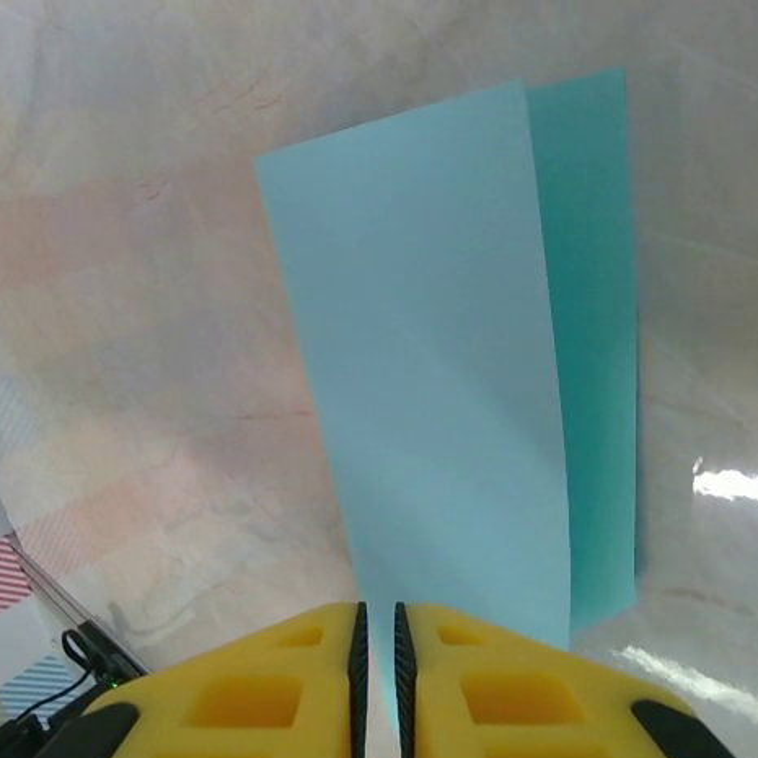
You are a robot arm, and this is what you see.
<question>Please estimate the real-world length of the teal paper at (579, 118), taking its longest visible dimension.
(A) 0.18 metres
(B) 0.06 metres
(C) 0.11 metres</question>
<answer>C</answer>
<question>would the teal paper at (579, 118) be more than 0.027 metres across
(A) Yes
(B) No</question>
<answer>B</answer>
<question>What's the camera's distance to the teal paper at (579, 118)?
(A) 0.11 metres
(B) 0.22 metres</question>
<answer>A</answer>
